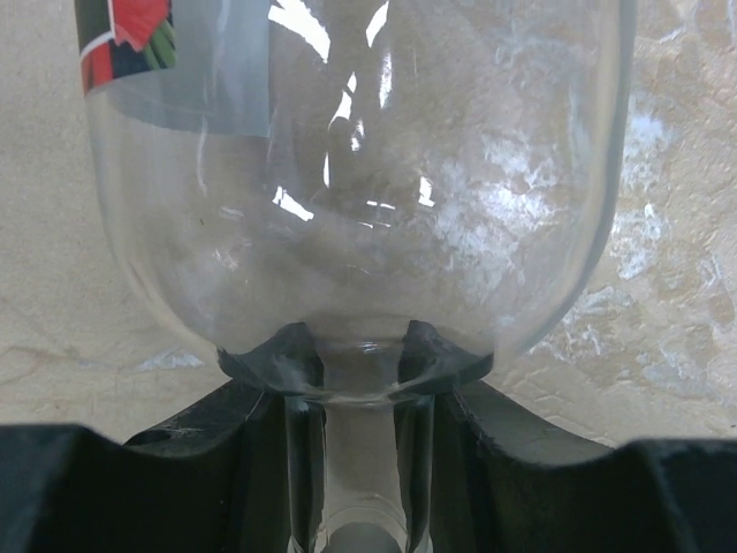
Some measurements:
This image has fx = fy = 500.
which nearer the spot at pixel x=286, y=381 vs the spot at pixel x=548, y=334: spot at pixel x=286, y=381
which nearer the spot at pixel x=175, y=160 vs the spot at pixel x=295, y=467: spot at pixel x=295, y=467
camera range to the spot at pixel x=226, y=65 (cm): 13.7
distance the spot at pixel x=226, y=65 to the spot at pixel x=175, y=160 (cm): 3.0
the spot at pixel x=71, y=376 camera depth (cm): 15.5
